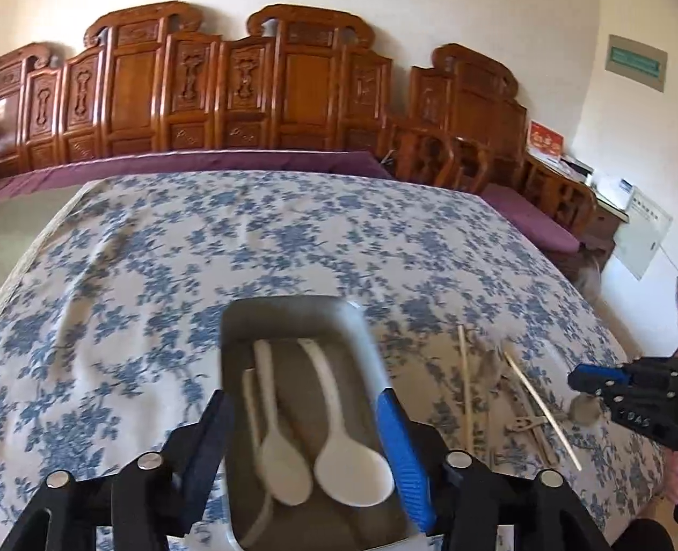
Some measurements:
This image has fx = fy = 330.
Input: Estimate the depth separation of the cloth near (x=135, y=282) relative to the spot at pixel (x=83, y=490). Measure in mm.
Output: 286 mm.
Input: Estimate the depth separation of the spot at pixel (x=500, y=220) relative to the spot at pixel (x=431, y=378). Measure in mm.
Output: 436 mm.
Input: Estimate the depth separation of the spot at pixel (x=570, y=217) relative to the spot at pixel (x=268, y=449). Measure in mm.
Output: 1030 mm.
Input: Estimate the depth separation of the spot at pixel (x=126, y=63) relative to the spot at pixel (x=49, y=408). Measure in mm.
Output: 743 mm.
